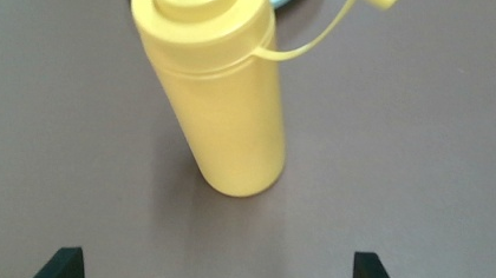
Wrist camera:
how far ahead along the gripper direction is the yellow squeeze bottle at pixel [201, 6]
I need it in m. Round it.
~0.03 meters
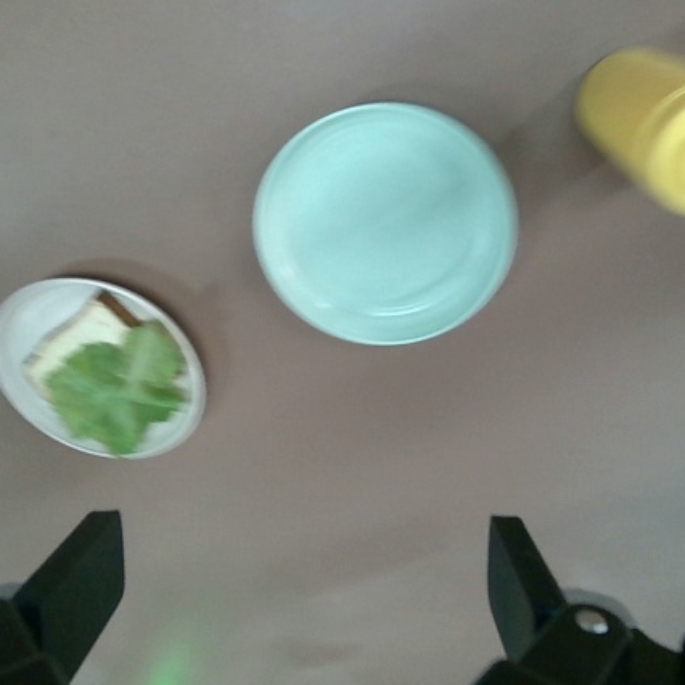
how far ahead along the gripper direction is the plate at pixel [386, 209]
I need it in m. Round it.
~0.34 meters
